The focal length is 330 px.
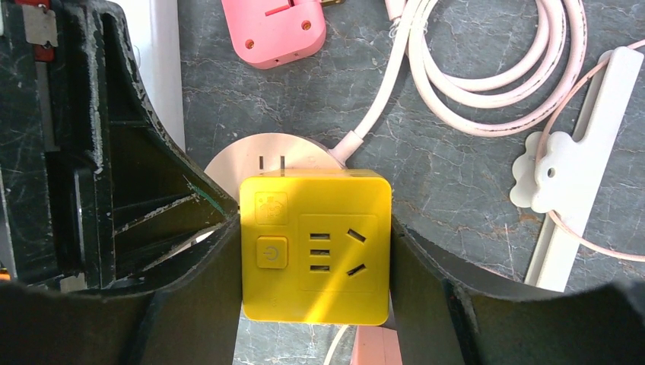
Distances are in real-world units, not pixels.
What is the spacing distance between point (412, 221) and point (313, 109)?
9.6cm

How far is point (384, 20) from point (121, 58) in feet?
0.50

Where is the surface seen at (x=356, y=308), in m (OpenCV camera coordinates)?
(0.014, 0.049, 0.128)

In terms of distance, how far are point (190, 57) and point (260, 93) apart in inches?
2.16

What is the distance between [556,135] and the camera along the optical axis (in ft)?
0.57

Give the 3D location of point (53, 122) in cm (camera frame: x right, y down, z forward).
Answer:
(-8.1, -1.9, 9.9)

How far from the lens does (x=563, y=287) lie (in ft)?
0.64

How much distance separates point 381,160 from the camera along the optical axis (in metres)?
0.21

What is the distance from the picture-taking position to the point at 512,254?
0.20m

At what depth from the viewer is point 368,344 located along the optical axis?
7.58 inches

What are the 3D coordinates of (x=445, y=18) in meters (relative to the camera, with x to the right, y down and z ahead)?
(0.075, -0.099, 0.196)

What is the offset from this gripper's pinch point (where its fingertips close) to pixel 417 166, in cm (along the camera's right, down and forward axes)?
(6.2, -2.8, 5.6)

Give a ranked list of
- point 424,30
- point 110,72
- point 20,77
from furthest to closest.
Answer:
1. point 424,30
2. point 110,72
3. point 20,77

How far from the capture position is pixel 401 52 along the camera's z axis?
0.19 metres

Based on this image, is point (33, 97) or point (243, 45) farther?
point (243, 45)

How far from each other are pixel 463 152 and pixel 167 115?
18.3 centimetres

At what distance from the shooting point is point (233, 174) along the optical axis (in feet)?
0.63

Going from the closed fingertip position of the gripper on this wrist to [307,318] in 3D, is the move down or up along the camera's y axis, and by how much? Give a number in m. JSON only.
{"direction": "down", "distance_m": 0.037}

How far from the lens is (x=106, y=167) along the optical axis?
0.11 meters

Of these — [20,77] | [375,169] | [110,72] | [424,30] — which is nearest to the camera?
[20,77]

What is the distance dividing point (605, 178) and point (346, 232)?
17.2 cm

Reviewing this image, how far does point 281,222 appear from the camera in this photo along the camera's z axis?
0.13 m

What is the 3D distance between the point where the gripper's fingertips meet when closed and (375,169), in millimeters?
75

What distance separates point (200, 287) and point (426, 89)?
0.524 feet

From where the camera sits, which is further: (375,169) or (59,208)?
(375,169)

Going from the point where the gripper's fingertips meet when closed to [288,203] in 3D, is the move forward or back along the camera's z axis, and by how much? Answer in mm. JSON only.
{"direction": "back", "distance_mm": 23}

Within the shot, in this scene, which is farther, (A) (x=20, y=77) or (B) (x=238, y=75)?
(B) (x=238, y=75)
